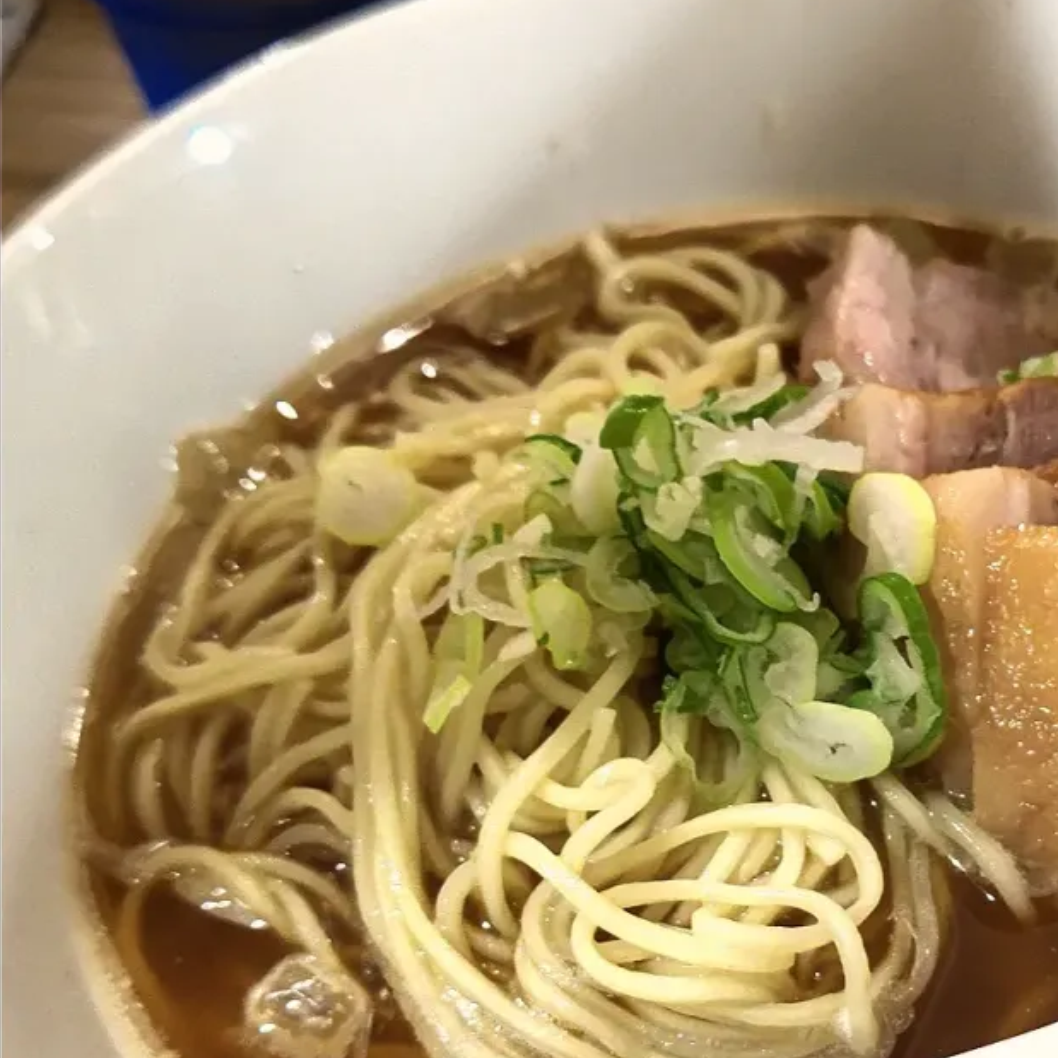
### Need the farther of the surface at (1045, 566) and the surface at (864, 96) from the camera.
surface at (864, 96)

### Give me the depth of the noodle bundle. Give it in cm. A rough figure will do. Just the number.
32

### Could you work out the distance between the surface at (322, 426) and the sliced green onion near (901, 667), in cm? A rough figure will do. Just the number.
10

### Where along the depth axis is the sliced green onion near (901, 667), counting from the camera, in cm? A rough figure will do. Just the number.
30

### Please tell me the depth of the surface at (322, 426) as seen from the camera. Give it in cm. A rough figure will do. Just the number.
35

